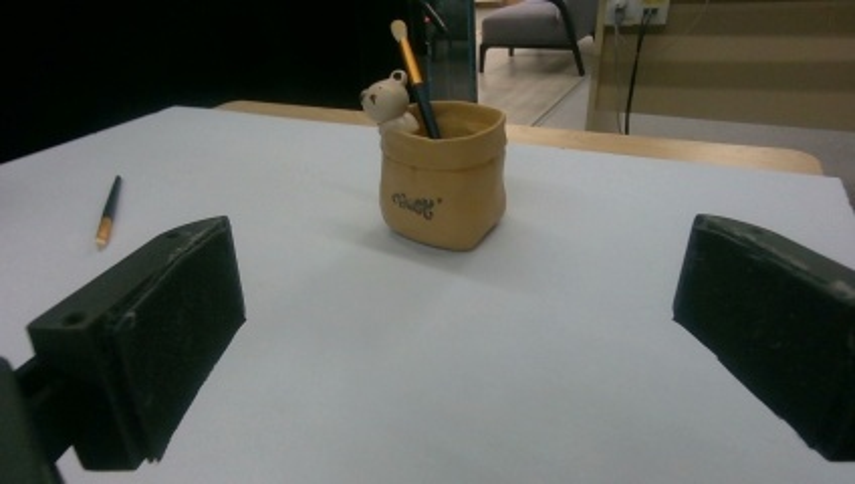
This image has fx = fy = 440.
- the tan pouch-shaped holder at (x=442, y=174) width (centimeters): 8
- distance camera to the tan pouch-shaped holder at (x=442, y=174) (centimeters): 26
